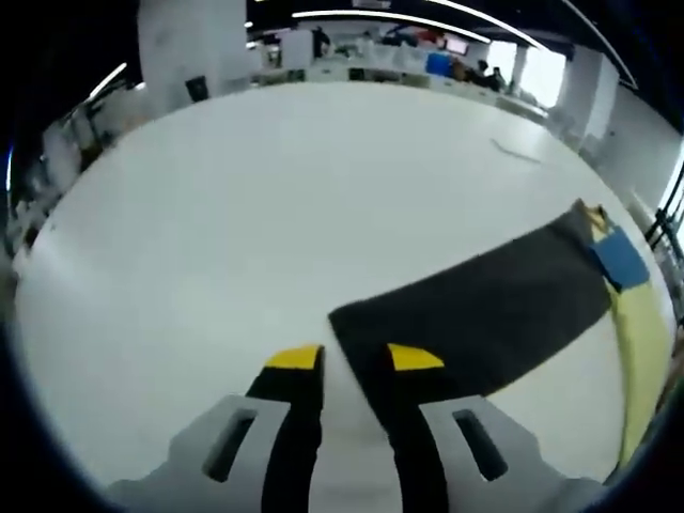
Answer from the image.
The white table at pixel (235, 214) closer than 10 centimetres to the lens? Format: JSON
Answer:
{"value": false}
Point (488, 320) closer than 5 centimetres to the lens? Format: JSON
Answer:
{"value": false}
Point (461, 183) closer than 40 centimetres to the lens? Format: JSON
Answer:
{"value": true}
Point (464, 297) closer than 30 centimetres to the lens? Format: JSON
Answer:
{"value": true}
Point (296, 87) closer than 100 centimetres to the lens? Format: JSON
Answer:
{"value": true}
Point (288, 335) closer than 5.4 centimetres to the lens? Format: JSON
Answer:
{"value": false}
